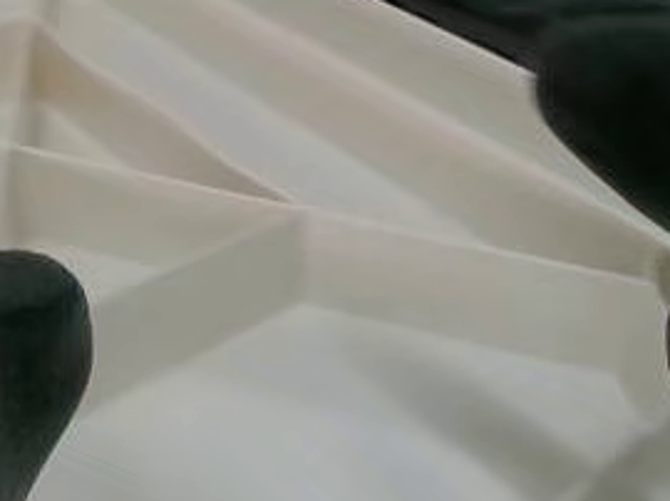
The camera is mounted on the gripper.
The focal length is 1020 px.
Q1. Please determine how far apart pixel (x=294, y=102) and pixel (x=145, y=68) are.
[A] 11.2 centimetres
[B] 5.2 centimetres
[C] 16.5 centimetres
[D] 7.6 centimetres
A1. D

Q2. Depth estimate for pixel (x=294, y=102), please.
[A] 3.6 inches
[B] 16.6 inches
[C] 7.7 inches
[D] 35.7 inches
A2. B

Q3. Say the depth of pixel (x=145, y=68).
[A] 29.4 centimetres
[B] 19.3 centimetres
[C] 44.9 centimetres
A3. C

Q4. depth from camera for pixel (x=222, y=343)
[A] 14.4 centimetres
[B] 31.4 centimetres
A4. B

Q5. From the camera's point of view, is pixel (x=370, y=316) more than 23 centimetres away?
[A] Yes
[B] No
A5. A

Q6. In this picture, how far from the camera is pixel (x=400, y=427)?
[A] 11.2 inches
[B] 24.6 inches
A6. A

